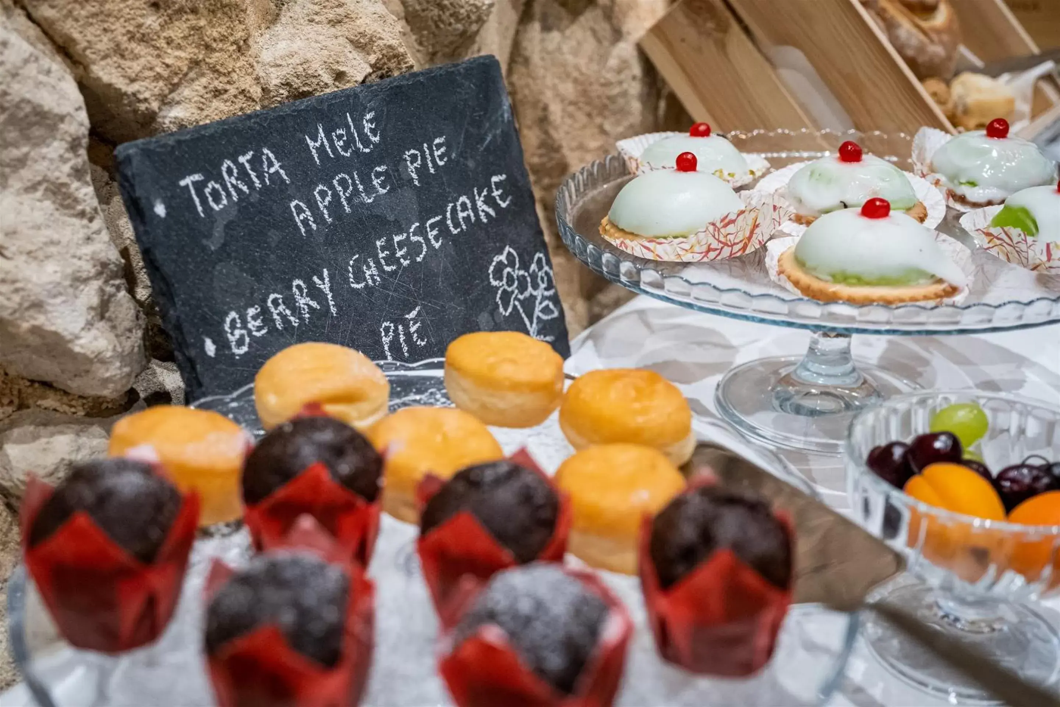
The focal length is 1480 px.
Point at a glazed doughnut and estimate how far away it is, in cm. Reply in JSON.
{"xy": [190, 454], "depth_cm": 57.6}
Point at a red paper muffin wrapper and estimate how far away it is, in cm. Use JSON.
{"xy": [714, 611], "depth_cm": 50.5}
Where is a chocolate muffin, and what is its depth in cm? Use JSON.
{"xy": [115, 505], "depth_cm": 51.8}
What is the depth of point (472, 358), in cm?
66.9
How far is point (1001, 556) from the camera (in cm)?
57.3
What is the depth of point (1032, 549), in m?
0.568
